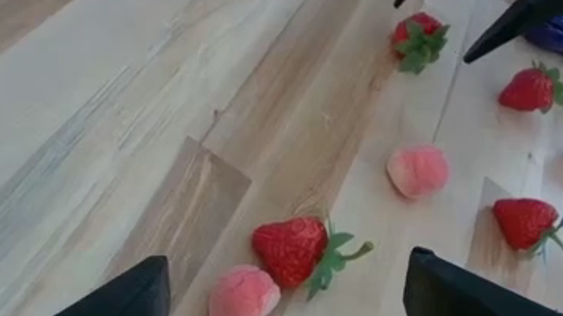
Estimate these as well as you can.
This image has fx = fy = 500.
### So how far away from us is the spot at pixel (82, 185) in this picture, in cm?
21.2 cm

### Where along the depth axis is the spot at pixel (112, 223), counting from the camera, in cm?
21.0 cm

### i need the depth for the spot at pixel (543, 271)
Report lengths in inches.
12.8 in

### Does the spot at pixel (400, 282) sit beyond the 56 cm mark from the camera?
no

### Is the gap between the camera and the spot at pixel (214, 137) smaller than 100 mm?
no

